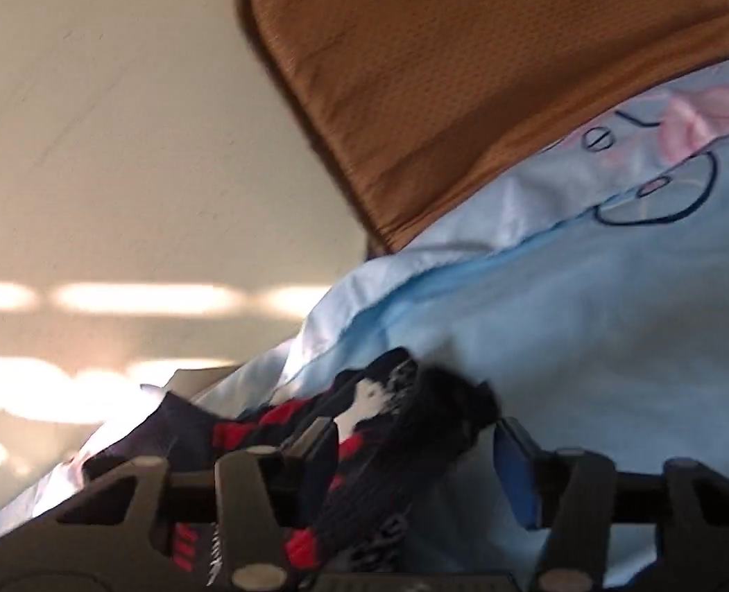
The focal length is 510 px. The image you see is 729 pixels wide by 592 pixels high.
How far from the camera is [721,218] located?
0.623 ft

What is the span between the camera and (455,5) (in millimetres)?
269

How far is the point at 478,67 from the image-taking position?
0.289m

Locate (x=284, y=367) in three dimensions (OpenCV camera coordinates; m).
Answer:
(-0.055, 0.048, 0.348)

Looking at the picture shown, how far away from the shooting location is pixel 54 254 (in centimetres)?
33.9

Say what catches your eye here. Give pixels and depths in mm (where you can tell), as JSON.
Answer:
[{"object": "brown cushion", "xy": [494, 36], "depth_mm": 279}, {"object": "sweater", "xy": [397, 424]}]

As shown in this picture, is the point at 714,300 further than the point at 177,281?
No

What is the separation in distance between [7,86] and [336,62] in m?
0.233

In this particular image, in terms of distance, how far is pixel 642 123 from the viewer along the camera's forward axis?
26.8 cm

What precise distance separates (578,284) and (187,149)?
0.829 feet

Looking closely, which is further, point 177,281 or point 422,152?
point 177,281

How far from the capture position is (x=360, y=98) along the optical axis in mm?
294

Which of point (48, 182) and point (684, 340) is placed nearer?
point (684, 340)

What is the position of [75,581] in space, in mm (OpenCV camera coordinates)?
(-37, 35, 50)

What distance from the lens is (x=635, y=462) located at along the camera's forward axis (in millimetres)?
148

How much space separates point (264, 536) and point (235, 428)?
0.245 m

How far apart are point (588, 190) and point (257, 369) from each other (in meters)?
0.249

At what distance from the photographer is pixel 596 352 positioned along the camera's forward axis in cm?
19.3
